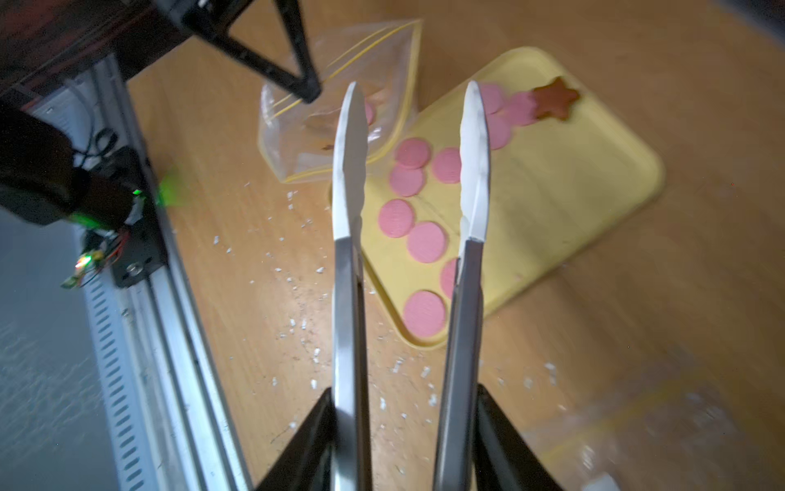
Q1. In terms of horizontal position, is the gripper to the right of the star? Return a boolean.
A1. false

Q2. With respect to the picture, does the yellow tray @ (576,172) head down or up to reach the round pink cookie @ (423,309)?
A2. down

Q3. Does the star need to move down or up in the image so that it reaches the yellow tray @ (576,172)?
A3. down

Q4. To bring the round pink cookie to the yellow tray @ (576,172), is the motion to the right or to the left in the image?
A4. right

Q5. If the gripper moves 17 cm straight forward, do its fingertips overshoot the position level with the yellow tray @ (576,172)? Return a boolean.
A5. false

